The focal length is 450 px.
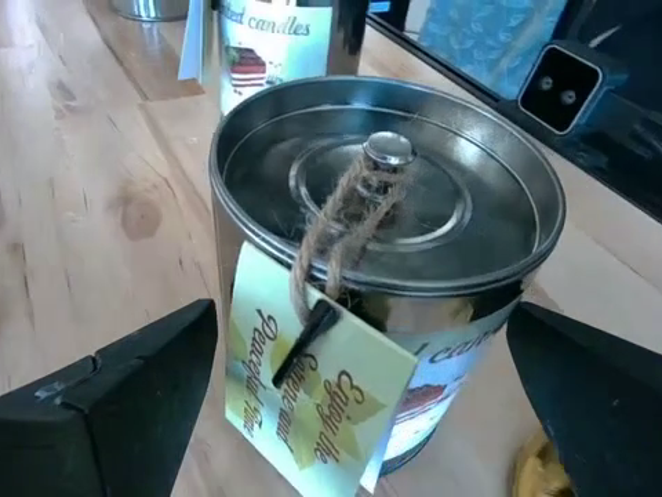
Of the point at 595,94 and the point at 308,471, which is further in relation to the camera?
the point at 595,94

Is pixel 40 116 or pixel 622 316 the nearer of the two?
pixel 622 316

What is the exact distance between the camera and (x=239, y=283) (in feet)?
0.29

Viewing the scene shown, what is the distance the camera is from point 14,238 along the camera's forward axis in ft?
0.61

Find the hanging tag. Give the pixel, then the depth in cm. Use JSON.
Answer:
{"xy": [322, 394], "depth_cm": 8.8}

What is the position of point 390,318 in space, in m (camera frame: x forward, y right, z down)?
(0.080, 0.011, 0.012)

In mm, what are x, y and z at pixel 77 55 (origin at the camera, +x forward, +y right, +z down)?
(307, -177, -134)

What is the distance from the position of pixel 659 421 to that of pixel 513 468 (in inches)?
3.60

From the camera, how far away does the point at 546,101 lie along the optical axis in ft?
0.94

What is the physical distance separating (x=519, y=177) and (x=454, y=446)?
9.1cm

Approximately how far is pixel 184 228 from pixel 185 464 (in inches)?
4.11

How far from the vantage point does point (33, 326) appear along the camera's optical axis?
0.518ft

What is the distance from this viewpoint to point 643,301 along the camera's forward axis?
0.20 m

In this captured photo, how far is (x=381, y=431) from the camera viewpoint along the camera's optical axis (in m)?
0.08

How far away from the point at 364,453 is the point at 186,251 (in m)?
0.13

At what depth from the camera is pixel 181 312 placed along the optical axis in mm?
96

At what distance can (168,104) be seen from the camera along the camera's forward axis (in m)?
0.28

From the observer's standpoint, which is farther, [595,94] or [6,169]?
[595,94]
